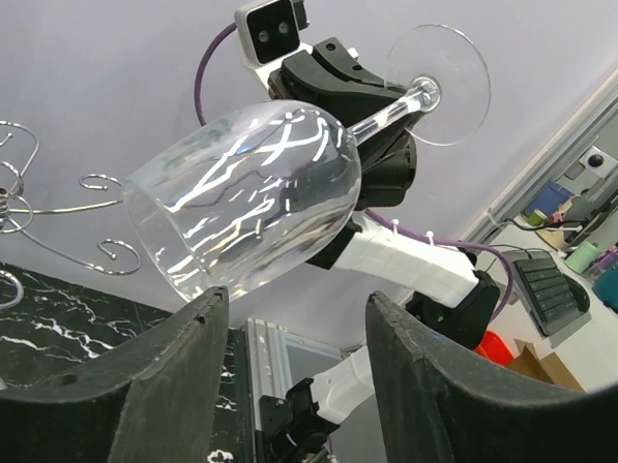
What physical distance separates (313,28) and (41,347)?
1.962ft

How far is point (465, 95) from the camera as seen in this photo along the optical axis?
24.6cm

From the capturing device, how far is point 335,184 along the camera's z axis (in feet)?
0.59

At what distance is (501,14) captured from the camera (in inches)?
25.98

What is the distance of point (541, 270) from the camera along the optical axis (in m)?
0.93

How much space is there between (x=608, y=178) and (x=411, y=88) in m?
0.70

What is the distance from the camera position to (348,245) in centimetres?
46.4

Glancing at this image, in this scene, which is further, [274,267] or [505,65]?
[505,65]

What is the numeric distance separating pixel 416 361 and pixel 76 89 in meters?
0.66

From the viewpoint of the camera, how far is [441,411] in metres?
0.07

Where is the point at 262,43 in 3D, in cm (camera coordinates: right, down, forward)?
(-3.7, -14.9, 35.6)

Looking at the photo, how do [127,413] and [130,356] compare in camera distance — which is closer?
[127,413]

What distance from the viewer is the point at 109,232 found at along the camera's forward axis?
75.1 cm

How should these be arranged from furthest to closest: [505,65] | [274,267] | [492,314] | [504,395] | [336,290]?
1. [336,290]
2. [505,65]
3. [492,314]
4. [274,267]
5. [504,395]

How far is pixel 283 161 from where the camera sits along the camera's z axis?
0.552 feet

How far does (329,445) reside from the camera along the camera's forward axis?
0.81 meters

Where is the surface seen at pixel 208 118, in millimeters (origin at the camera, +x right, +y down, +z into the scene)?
(-151, -170, 672)

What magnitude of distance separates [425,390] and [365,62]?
0.63 m

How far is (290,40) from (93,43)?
35.2cm

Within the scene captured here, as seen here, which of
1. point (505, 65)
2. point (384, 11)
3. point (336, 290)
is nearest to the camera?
point (384, 11)

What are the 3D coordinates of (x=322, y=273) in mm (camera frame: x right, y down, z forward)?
(27, 86, 914)

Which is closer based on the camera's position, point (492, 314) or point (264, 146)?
point (264, 146)

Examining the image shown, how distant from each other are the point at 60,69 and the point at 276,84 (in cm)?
40.7
